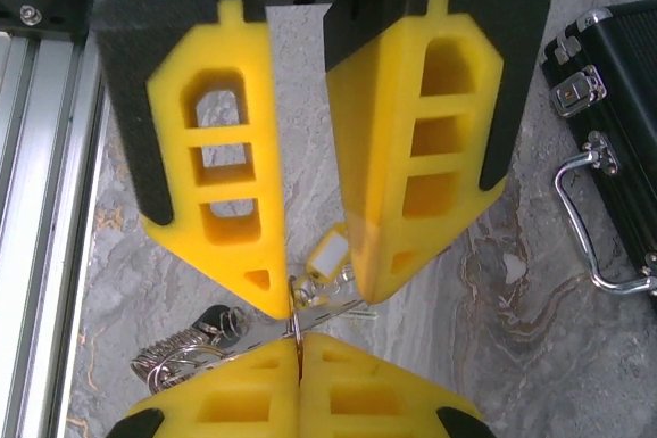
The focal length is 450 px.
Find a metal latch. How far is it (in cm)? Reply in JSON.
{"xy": [580, 91], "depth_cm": 32.8}
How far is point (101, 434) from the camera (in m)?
0.25
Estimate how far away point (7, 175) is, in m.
0.28
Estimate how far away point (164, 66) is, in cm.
6.7
